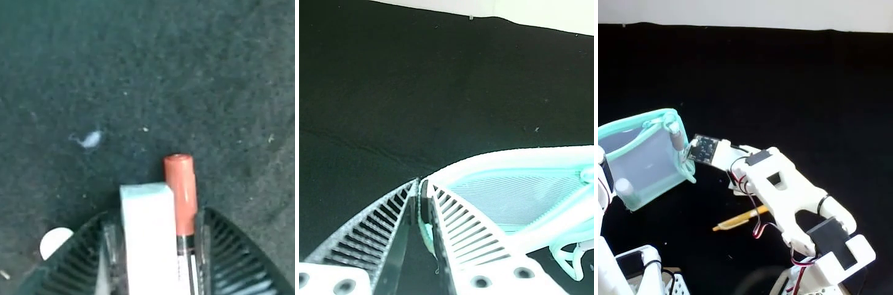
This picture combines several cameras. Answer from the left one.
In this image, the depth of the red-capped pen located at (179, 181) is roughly 12.2 cm.
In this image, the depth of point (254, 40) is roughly 12.7 cm.
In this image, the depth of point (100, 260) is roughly 10.2 cm.
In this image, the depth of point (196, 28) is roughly 12.4 cm.
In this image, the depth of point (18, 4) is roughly 11.4 cm.
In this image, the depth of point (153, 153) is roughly 12.9 cm.
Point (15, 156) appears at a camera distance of 12.2 cm.
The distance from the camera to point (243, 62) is 12.8 cm.
